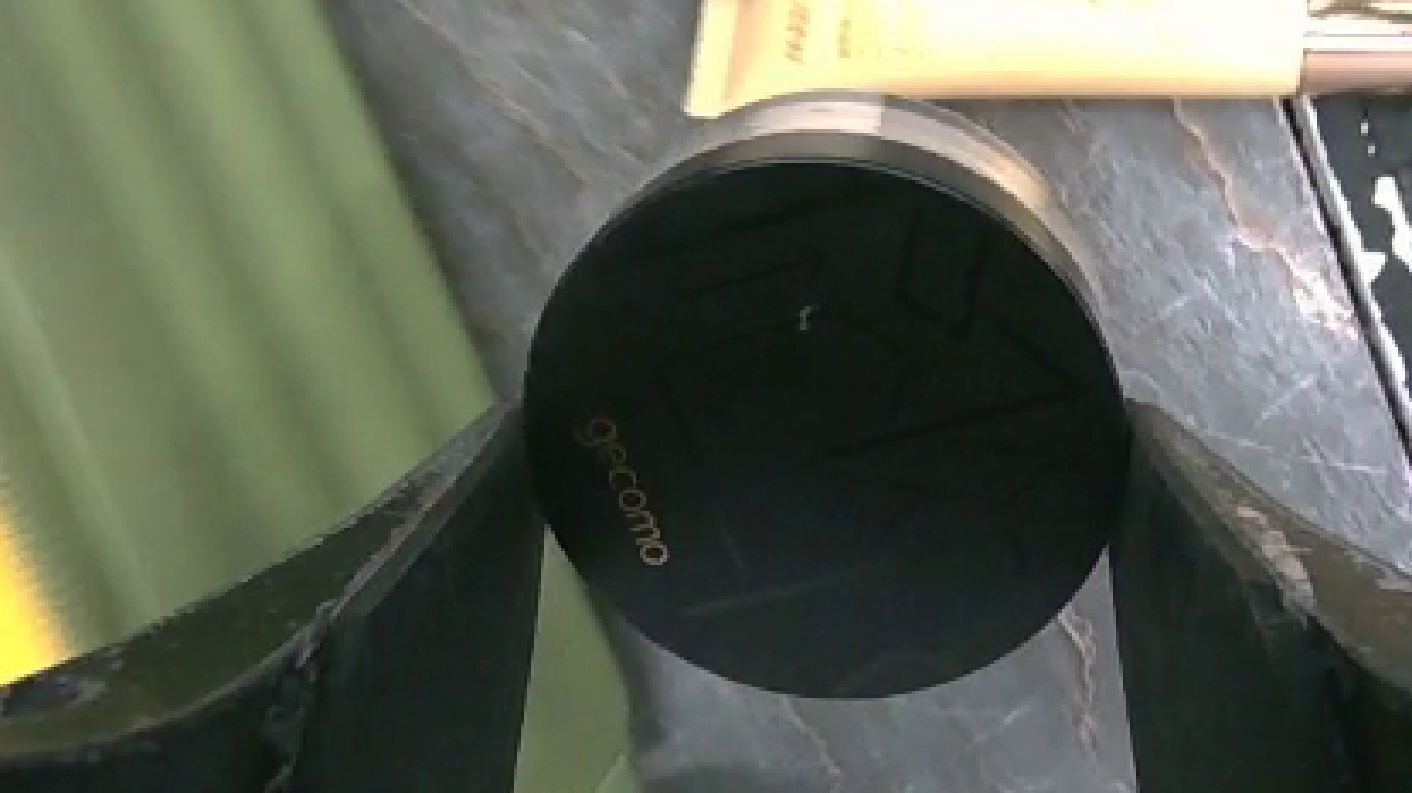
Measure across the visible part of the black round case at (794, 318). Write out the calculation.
Actual span: about 6.4 cm
Endpoints: (738, 115), (898, 692)
Span in the image = sqrt((898 - 738)^2 + (692 - 115)^2) = 599 px
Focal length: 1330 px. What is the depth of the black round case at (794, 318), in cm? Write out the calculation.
Distance from the camera = focal length * actual span / span in the image = 1330 * 6.4 / 599 = 14.2 cm
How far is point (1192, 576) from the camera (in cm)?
11.0
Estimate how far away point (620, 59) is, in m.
0.239
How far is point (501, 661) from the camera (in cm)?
12.2
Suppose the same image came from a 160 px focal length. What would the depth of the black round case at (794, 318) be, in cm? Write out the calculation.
Distance from the camera = focal length * actual span / span in the image = 160 * 6.4 / 599 = 1.7 cm
